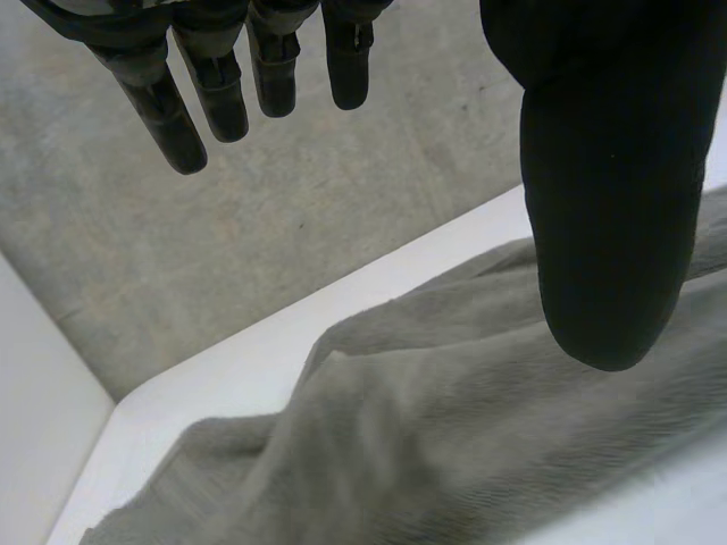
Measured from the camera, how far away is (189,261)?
631 mm

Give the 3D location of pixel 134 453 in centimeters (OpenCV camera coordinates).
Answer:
(-24.2, 18.7, 46.5)

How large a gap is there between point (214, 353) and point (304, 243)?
205 millimetres

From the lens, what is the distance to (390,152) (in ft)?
2.204

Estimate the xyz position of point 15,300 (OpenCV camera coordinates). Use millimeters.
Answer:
(-425, 29, 537)

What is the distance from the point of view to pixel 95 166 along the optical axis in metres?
0.573

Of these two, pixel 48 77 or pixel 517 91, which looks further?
pixel 517 91

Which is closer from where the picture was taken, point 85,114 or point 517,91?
point 85,114

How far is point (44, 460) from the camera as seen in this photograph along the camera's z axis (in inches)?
17.75

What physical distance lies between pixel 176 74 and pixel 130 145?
0.364 feet

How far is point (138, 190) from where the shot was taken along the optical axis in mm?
593

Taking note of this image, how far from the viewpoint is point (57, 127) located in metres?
0.552

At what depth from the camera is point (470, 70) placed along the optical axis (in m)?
0.675

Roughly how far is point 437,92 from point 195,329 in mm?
506

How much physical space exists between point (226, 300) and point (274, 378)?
216mm

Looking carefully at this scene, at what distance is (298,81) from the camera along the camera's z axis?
2.011 feet

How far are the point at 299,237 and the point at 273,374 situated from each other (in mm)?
236

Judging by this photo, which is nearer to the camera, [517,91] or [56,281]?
[56,281]

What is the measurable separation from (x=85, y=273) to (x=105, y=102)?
22.5cm

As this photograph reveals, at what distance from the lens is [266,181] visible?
24.97 inches

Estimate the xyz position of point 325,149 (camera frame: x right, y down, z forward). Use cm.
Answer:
(-5.7, -18.4, 64.6)
